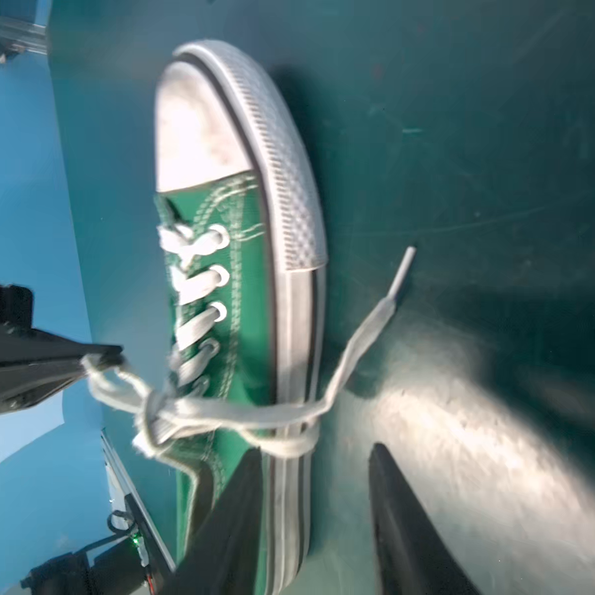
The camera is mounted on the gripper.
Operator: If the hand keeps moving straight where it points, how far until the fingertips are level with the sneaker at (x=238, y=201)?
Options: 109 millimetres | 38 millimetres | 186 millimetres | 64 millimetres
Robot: 64 millimetres
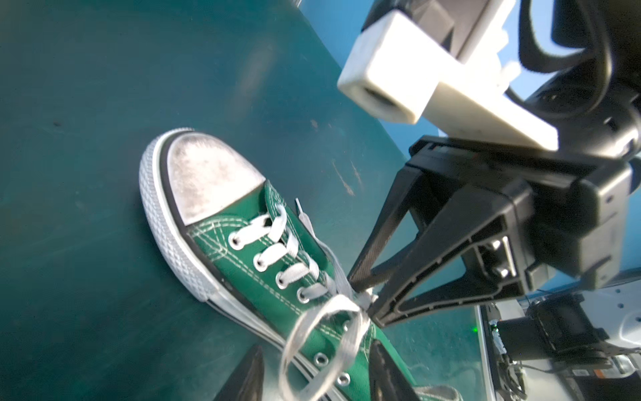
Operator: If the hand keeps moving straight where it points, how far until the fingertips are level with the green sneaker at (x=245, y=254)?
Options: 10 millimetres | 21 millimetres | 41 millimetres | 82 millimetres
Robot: 41 millimetres
